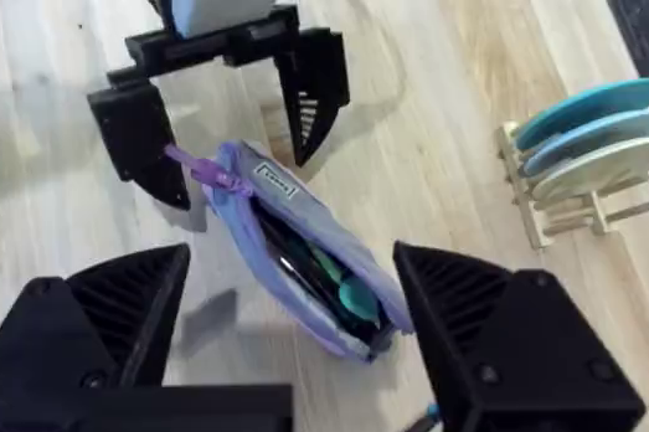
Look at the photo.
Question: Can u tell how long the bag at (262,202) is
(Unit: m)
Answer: 0.22 metres

